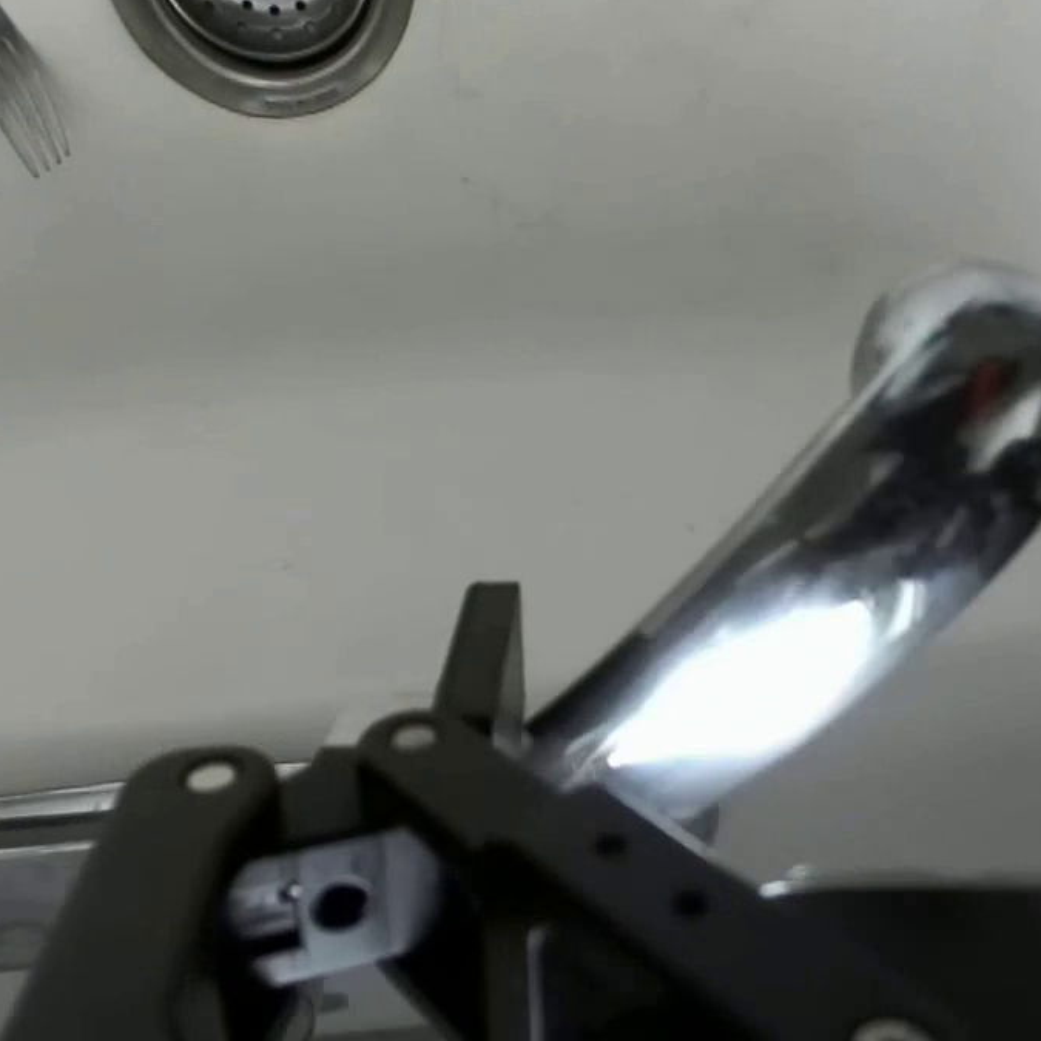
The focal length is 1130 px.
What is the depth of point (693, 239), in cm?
46.8
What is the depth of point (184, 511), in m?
0.476
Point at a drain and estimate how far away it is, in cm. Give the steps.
Position in the image: (261, 10)
Endpoints: (124, 23), (406, 23)
Apparent size = 406 − 124 = 282 px
Actual size ≈ 10.5 cm
Distance from the camera = focal length × actual size / apparent size = 1130 × 10.5 / 282 = 42.1 cm
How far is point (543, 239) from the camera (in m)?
0.465
